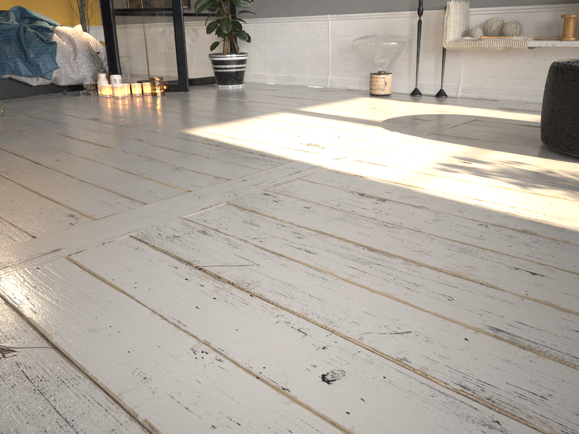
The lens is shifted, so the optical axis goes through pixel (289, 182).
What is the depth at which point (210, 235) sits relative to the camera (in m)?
1.22

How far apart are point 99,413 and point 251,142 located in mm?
1672

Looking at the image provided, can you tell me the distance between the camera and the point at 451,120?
2670 mm

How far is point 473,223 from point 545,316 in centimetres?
43

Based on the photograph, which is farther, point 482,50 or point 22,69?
point 22,69

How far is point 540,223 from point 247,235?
73 centimetres

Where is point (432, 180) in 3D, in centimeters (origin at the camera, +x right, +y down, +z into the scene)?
(46, -1, 162)

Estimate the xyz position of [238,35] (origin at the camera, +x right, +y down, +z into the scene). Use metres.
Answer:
(-0.44, -1.28, 4.33)

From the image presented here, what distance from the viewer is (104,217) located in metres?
1.41

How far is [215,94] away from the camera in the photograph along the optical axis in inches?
160

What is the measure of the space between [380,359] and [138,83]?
12.1 feet

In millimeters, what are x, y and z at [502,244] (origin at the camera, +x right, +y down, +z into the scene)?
(482, 141, 1132)

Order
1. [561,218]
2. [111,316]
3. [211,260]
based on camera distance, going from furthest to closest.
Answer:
[561,218], [211,260], [111,316]

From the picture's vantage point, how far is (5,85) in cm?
400

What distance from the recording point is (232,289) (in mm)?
961

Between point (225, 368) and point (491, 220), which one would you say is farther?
point (491, 220)

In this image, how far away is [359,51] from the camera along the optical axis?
11.7ft

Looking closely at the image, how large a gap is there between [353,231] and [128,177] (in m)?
0.90

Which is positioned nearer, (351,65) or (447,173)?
(447,173)

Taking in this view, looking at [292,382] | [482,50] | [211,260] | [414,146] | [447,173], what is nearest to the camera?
[292,382]

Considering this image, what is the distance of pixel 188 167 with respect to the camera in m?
1.84

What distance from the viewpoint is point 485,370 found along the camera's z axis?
716 millimetres

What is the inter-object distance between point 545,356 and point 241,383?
0.45 meters
